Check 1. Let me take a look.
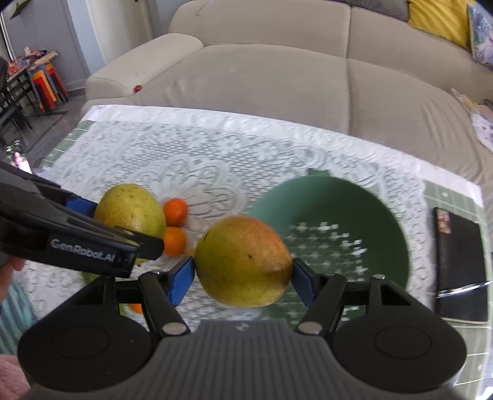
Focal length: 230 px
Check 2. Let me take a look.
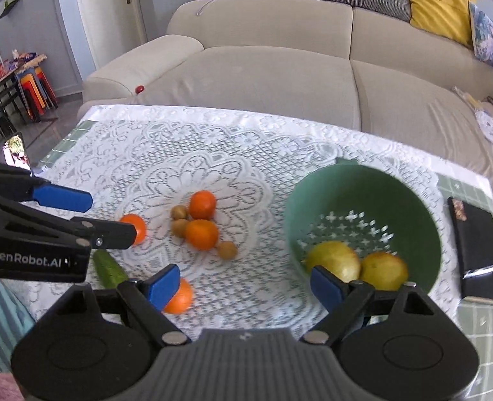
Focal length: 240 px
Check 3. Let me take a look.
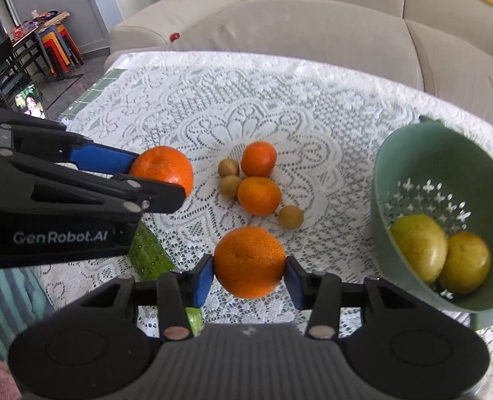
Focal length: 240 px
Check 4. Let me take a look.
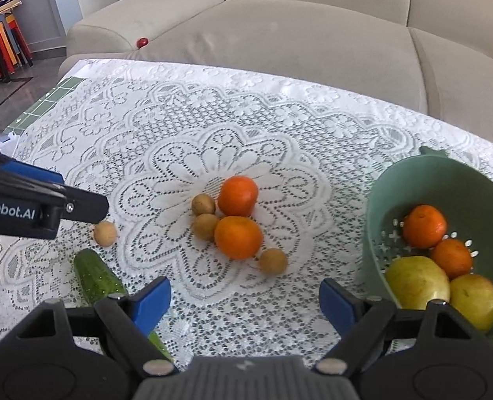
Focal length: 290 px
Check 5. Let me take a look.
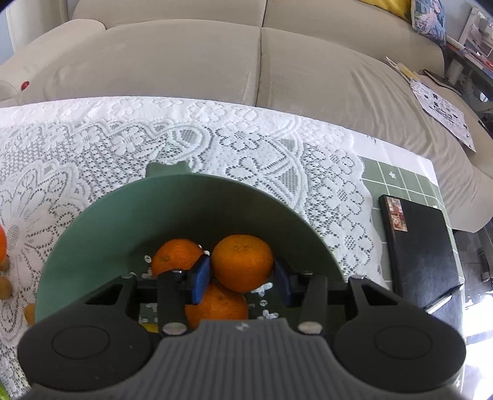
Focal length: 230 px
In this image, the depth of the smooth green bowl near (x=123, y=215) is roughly 151 mm.
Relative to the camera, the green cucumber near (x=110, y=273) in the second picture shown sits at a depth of 258 mm.
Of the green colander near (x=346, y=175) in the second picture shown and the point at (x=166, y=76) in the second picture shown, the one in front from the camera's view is the green colander near (x=346, y=175) in the second picture shown.
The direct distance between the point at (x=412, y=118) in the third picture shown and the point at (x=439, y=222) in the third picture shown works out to 189 mm.
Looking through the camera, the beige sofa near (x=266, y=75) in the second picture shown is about 689 mm away.
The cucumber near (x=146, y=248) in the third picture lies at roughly 225 mm from the camera.
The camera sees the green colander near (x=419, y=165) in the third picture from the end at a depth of 240 mm.
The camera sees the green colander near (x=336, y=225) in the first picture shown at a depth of 313 mm.
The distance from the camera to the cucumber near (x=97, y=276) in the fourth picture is 232 mm.
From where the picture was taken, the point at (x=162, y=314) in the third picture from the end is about 66 mm away.
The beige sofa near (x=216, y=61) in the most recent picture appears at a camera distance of 449 mm.
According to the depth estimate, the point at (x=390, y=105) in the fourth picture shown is 446 mm from the camera.
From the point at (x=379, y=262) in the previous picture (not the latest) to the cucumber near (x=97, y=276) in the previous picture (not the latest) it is 267 mm.
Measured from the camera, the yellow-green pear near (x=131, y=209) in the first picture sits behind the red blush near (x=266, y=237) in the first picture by 30 mm.
